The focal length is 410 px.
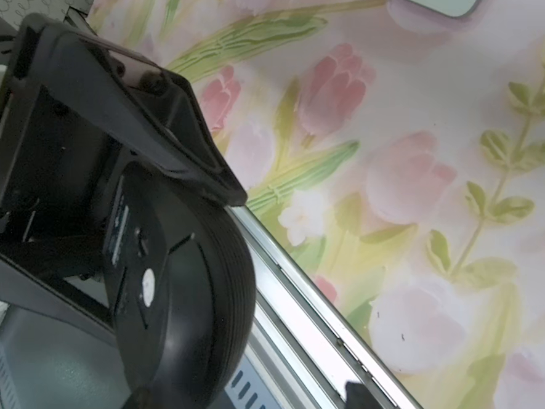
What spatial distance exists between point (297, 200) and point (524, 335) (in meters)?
0.18

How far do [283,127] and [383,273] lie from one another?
0.14 meters

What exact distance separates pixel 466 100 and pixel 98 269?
0.815 feet

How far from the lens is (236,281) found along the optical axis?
0.12 meters

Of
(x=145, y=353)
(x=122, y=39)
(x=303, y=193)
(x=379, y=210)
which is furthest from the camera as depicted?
(x=122, y=39)

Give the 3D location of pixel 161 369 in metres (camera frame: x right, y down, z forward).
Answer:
(-0.031, 0.042, 0.114)

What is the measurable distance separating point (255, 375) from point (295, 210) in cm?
13.9

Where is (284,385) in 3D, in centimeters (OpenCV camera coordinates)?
(0.8, 13.8, 35.3)

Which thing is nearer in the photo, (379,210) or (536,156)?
(536,156)

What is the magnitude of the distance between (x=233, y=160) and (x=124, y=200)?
25.0 centimetres

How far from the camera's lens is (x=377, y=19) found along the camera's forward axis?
321 mm

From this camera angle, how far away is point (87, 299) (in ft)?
0.53

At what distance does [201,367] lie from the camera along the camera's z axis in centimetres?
11.1

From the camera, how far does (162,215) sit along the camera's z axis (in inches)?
4.95

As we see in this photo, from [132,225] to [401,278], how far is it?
0.22 meters

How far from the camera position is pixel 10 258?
0.522ft

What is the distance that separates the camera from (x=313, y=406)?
33.5 centimetres

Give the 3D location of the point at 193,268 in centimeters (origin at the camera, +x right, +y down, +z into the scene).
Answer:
(-2.2, 1.6, 11.3)

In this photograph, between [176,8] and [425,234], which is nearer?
[425,234]

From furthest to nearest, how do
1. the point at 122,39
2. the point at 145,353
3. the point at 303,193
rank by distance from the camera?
the point at 122,39 → the point at 303,193 → the point at 145,353

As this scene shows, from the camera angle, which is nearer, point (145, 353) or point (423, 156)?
point (145, 353)

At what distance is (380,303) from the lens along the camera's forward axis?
312 millimetres

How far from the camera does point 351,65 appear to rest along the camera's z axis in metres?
0.33
